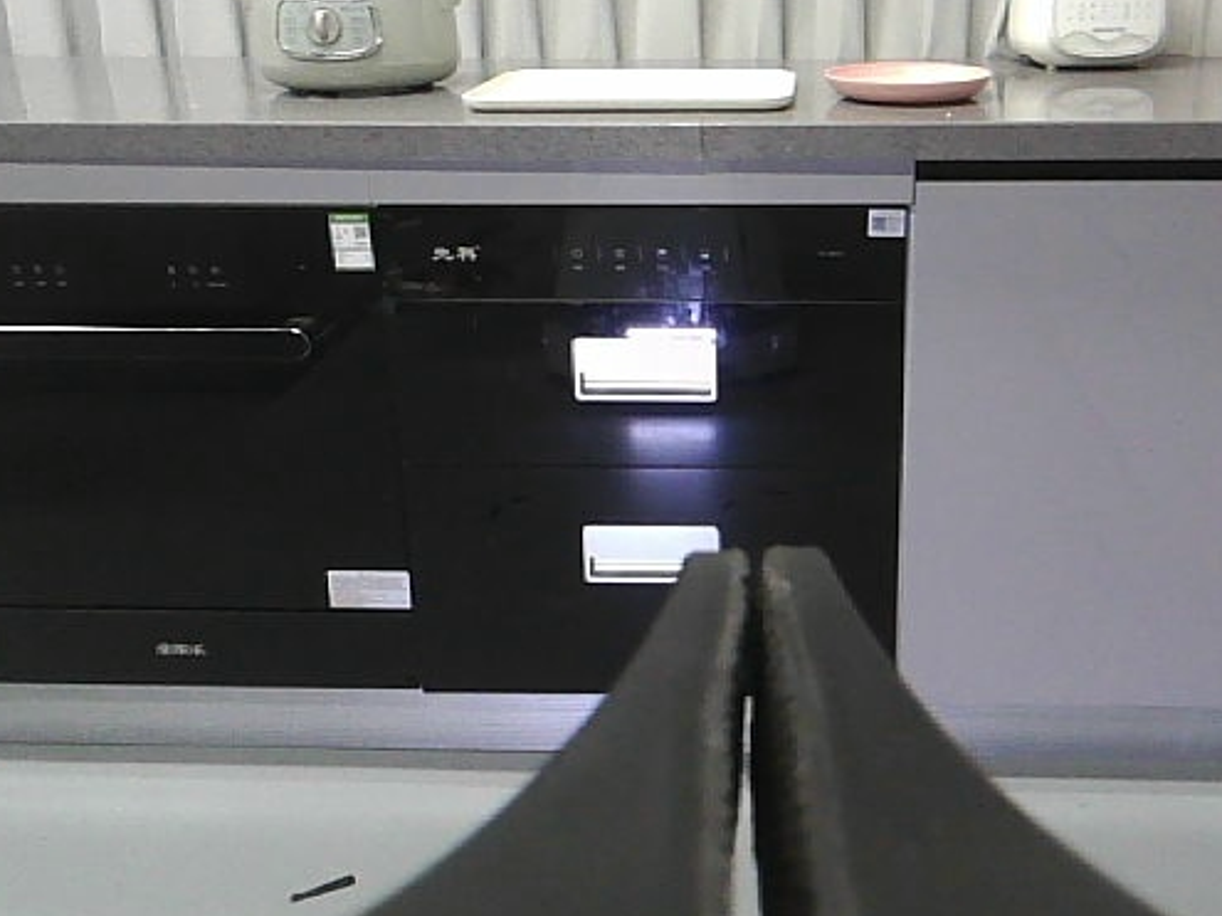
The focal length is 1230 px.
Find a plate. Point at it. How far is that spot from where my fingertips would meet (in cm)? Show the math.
Where the fingertips would meet: at (756, 643), depth ≈ 12.0 cm
Plate: at (936, 82), depth ≈ 136.0 cm
Ahead = object depth - fingertip depth = 136.0 - 12.0 = 124.0 cm
Right of the fingertips ≈ 20.0 cm
Down from the fingertips ≈ -31.2 cm
Distance = √(ahead² + right² + down²) = √(124.0² + 20.0² + (-31.2)²) = 129.4 cm
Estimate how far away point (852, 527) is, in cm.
144.7
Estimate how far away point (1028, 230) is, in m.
1.311
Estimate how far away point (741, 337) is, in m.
1.373
